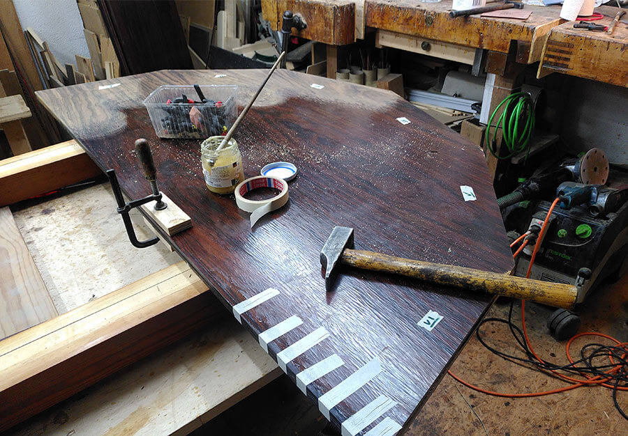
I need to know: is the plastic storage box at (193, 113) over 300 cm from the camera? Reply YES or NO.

NO

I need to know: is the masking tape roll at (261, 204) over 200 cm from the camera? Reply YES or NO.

NO

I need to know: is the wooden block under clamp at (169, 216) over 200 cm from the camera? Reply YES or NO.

NO

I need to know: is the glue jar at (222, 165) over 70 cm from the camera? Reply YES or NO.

YES

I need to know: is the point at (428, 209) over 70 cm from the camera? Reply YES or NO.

YES

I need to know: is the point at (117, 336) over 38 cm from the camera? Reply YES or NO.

YES

